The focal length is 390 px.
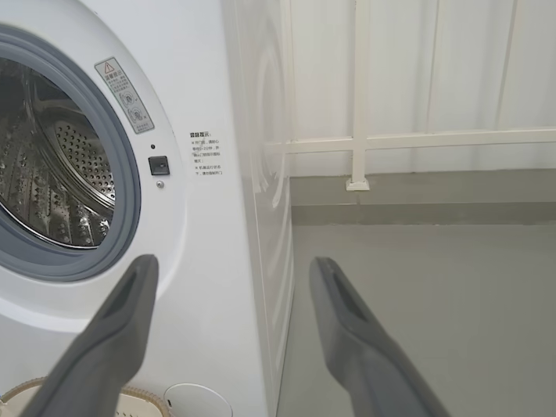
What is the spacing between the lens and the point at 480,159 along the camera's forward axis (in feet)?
4.111

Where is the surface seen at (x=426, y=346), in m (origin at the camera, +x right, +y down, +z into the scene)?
(0.272, 0.257, 0.763)

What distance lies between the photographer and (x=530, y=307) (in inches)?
33.11

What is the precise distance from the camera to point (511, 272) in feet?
3.099

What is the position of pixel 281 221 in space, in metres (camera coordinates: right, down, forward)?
(0.004, 0.023, 0.664)

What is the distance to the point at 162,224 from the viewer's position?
1.438 ft

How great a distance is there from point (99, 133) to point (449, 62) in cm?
99.6

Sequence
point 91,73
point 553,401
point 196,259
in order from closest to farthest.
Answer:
point 91,73, point 196,259, point 553,401

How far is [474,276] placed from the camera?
0.941 metres

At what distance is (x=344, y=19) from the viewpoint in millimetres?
1050

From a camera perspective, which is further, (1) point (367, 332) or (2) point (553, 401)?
(2) point (553, 401)

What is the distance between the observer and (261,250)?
0.473 meters

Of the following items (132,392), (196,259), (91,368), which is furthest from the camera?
(132,392)

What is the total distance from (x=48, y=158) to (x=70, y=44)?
454 mm

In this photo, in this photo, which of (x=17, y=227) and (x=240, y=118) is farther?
(x=17, y=227)

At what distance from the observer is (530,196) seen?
1.132 meters

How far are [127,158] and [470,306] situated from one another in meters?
0.764

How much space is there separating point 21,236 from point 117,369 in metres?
0.587

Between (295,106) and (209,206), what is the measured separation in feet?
2.656

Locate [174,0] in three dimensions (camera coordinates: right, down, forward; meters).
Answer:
(-0.088, -0.178, 0.315)

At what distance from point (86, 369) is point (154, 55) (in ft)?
1.086

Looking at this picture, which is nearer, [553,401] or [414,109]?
[553,401]

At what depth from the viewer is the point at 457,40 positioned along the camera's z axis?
3.479ft
